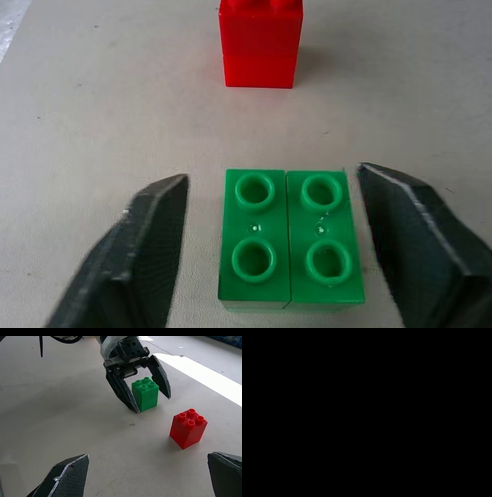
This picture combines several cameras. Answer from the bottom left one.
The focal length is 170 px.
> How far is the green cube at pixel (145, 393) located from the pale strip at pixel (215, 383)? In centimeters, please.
16.2 centimeters.
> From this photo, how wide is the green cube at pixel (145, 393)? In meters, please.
0.038 meters.
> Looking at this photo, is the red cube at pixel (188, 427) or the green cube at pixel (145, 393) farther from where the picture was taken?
The green cube.
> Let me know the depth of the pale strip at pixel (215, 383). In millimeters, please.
319 millimeters.
